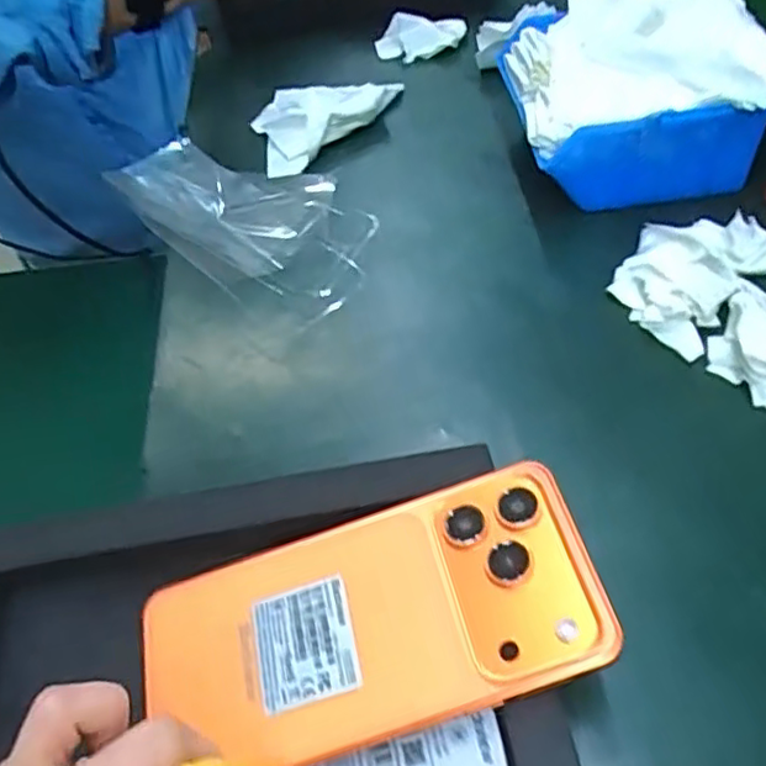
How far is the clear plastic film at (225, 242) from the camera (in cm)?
45.7
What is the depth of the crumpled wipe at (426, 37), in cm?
56.3
